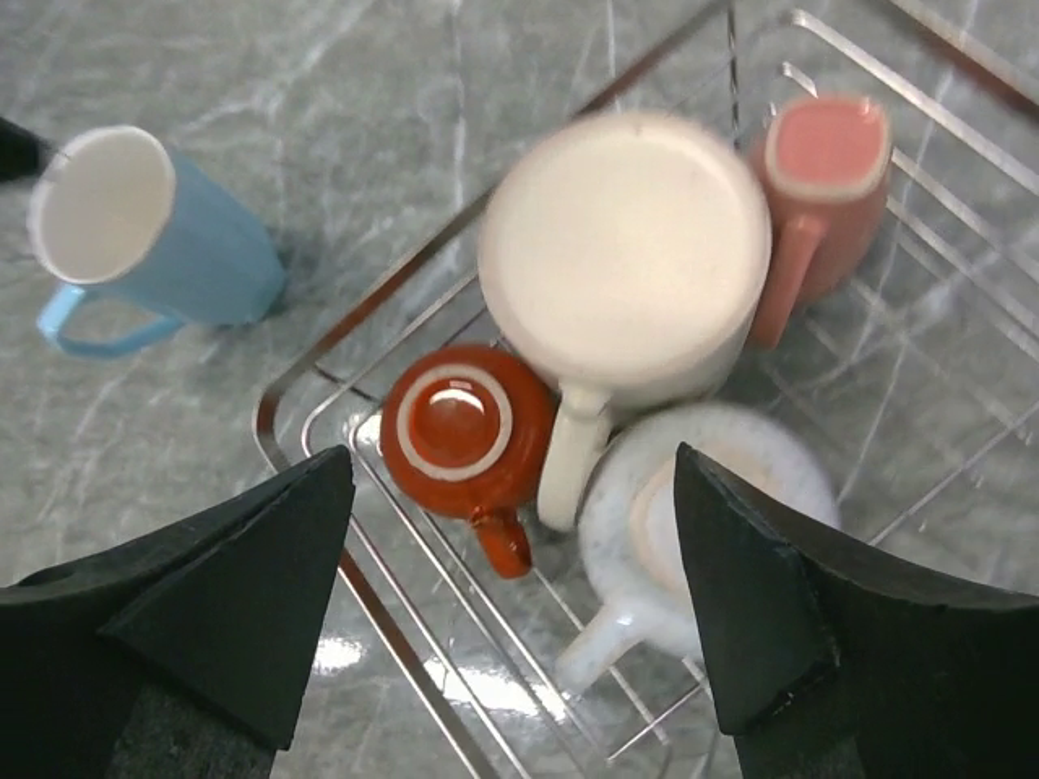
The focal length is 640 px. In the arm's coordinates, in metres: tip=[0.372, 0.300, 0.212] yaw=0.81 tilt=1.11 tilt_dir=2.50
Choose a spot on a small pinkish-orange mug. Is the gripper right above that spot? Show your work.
Small pinkish-orange mug: pixel (820, 163)
Where the gripper would land: (577, 489)
Gap right in the picture: about 0.093 m
Gap up in the picture: about 0.116 m
Picture right, in the arm's axes = (cos(yaw), sin(yaw)) = (cos(0.81), sin(0.81)) = (0.689, 0.724)
Picture up, in the arm's axes = (-sin(yaw), cos(yaw)) = (-0.724, 0.689)
Move = gap right * picture right + gap up * picture up = 0.093 * (0.689, 0.724) + 0.116 * (-0.724, 0.689) = (-0.020, 0.147) m
Target = tip + move = (0.372, 0.300) + (-0.020, 0.147) = (0.352, 0.447) m
Distance to move = sqrt((-0.020)^2 + 0.147^2) = 0.148 m
Lined up (within 0.02 m)? 0.148 >= 0.02, so no
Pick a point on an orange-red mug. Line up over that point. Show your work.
Orange-red mug: pixel (466, 414)
Where the gripper would land: (577, 489)
Gap right in the picture: about -0.052 m
Gap up in the picture: about 0.034 m
Picture right, in the arm's axes = (cos(yaw), sin(yaw)) = (cos(0.81), sin(0.81)) = (0.689, 0.724)
Picture up, in the arm's axes = (-sin(yaw), cos(yaw)) = (-0.724, 0.689)
Move = gap right * picture right + gap up * picture up = -0.052 * (0.689, 0.724) + 0.034 * (-0.724, 0.689) = (-0.060, -0.014) m
Target = tip + move = (0.372, 0.300) + (-0.060, -0.014) = (0.312, 0.286) m
Distance to move = sqrt((-0.060)^2 + (-0.014)^2) = 0.062 m
Already lined up (within 0.02 m)? 0.062 >= 0.02, so no
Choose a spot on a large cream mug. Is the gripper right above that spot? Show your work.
Large cream mug: pixel (625, 234)
Where the gripper would land: (577, 489)
Gap right in the picture: about 0.023 m
Gap up in the picture: about 0.085 m
Picture right, in the arm's axes = (cos(yaw), sin(yaw)) = (cos(0.81), sin(0.81)) = (0.689, 0.724)
Picture up, in the arm's axes = (-sin(yaw), cos(yaw)) = (-0.724, 0.689)
Move = gap right * picture right + gap up * picture up = 0.023 * (0.689, 0.724) + 0.085 * (-0.724, 0.689) = (-0.046, 0.075) m
Target = tip + move = (0.372, 0.300) + (-0.046, 0.075) = (0.326, 0.375) m
Distance to move = sqrt((-0.046)^2 + 0.075^2) = 0.088 m
Lined up (within 0.02 m)? 0.088 >= 0.02, so no
